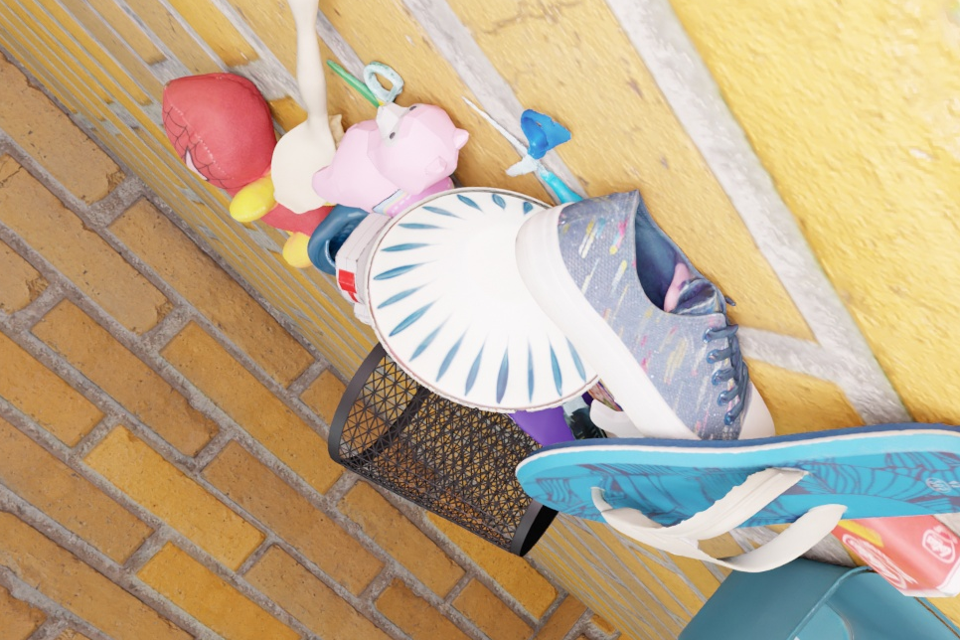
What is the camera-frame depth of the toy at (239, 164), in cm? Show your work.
Opposite edges: (190, 76), (306, 268)
Physical span across the line of sight ~ 22.6 cm
Apparent span = sqrt((306 - 190)**2 + (268 - 76)**2) = 224 px
Focal length ~ 910 px
Distance from the camera = focal length * physical span / apparent span = 910 * 22.6 / 224 = 91.8 cm
